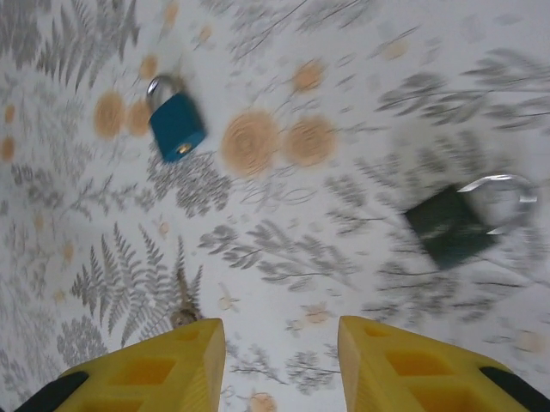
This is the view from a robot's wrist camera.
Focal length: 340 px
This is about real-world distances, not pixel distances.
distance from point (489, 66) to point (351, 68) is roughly 65 mm
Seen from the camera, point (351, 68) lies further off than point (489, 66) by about 31 mm.
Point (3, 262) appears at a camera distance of 365 mm.
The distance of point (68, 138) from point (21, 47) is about 142 mm.
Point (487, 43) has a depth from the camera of 151 mm.
